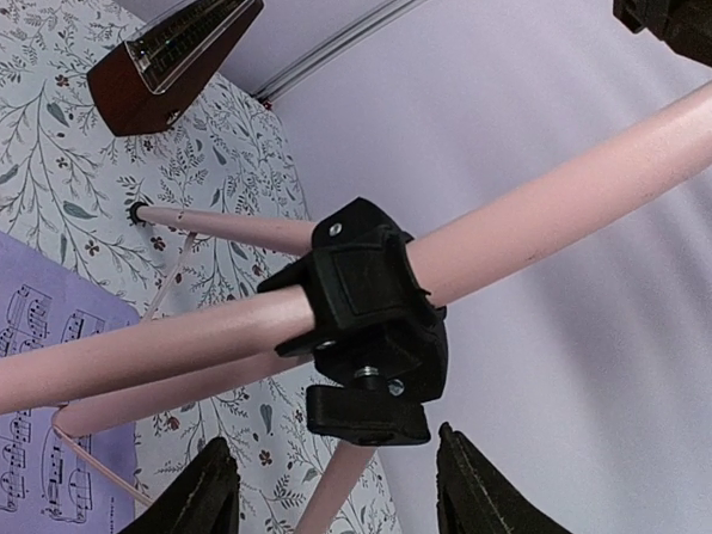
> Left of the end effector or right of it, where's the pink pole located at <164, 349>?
left
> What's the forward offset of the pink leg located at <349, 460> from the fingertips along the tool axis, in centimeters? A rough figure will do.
3 centimeters
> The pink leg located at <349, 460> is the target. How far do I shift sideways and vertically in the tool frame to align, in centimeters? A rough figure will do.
1 centimeter to the right, then 5 centimeters down
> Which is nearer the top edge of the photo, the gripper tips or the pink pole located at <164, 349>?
the pink pole located at <164, 349>
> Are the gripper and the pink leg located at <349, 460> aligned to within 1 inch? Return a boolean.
false
